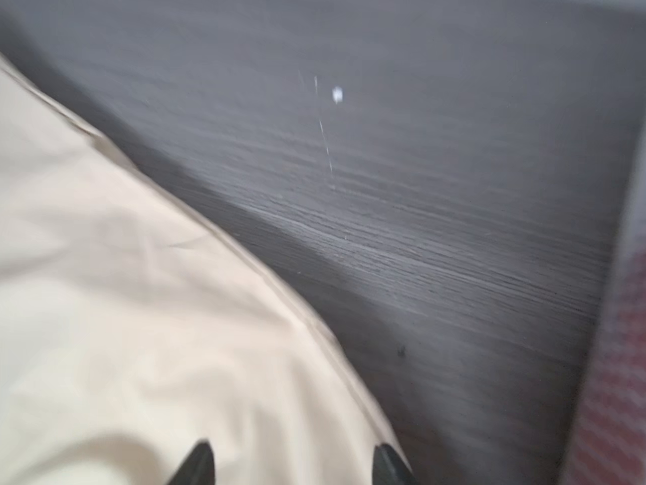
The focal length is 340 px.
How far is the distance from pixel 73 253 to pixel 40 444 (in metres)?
0.135

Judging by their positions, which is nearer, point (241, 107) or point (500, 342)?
point (500, 342)

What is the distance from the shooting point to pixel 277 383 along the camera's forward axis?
0.213m

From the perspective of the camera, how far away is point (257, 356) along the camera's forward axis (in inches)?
8.54

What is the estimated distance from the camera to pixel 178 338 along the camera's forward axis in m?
0.222

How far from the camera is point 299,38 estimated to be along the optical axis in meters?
0.269

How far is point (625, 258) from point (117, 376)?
0.343 metres

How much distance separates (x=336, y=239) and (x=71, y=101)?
9.57 inches

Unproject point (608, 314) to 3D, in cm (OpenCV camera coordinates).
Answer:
(17.6, 4.3, 22.3)

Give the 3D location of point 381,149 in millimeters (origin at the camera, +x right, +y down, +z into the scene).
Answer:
(40, -61, 251)

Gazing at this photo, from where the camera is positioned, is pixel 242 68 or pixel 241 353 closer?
pixel 241 353

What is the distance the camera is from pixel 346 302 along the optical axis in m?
0.234

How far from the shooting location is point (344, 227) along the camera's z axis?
243 millimetres

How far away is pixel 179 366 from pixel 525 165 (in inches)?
10.56

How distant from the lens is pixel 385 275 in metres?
0.236

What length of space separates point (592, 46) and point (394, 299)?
8.34 inches

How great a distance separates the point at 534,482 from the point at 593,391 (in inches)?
2.47

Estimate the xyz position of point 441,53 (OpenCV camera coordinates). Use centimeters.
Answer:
(8.3, -12.6, 26.2)

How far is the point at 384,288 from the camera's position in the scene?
9.25 inches

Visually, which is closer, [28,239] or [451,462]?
[451,462]

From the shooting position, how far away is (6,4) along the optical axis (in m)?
0.287
